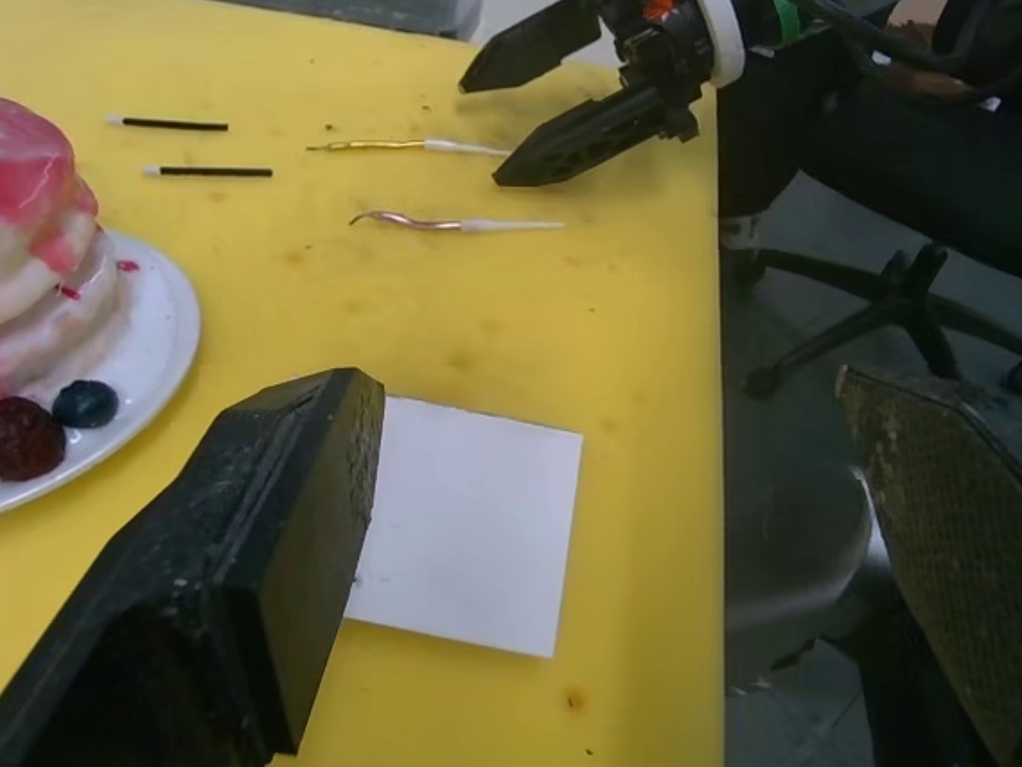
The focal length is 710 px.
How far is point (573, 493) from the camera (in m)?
0.19
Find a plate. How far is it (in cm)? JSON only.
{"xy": [146, 363], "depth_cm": 20.0}
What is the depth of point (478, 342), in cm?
24.1
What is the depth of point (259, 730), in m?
0.06
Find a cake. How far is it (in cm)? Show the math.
Location: (47, 317)
Opposite edges: (46, 121), (46, 397)
Size in pixels = 397 − 121 = 276 px
Actual size ≈ 7.4 cm
Distance = focal length × actual size ÷ size in pixels = 710 × 7.4 ÷ 276 = 19.0 cm
